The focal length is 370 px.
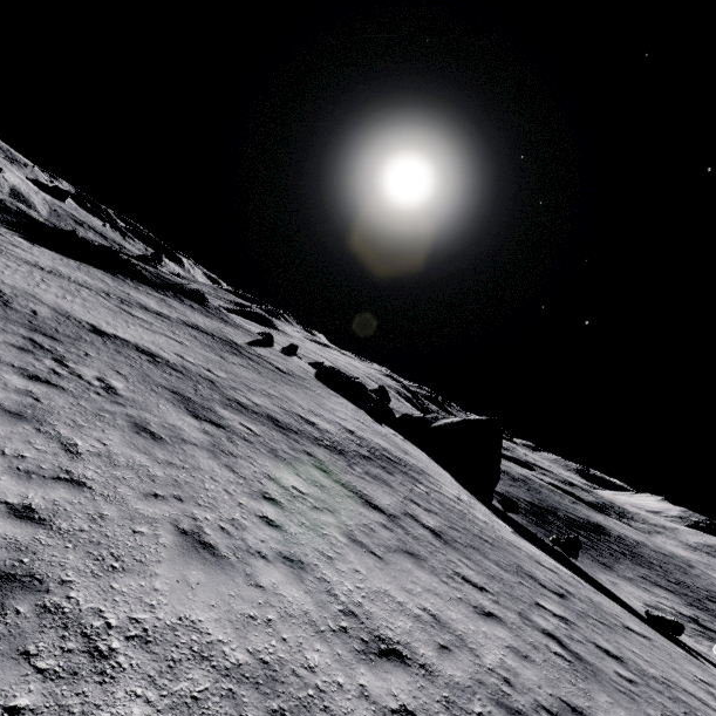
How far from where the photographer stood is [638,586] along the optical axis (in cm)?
4543

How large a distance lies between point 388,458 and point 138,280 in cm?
3338

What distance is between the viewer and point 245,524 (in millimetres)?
7258

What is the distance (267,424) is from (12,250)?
22.0m

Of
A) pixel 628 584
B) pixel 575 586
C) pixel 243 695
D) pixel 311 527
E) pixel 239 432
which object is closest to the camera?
pixel 243 695

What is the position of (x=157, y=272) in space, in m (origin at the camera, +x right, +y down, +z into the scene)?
(-24.62, -10.33, 45.75)

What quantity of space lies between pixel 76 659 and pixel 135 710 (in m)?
0.77

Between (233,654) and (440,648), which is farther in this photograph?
(440,648)

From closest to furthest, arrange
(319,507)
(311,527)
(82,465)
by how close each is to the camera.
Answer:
(82,465) → (311,527) → (319,507)

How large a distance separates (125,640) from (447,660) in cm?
516

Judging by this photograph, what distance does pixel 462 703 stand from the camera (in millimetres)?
5588

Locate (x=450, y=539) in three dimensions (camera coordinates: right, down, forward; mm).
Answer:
(3010, 5981, 12212)

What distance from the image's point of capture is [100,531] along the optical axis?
5256mm

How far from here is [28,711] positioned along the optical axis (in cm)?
303

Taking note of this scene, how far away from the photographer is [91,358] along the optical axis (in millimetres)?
11885

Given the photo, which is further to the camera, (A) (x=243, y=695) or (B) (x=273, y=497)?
(B) (x=273, y=497)

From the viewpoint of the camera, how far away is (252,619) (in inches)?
202

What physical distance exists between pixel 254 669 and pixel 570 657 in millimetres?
8015

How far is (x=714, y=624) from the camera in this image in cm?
4337

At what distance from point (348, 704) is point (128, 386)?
32.9 feet

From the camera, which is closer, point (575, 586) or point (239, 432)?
point (239, 432)

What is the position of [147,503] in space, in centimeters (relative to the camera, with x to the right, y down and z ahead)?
(-365, 253, 637)

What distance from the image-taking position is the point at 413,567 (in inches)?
357
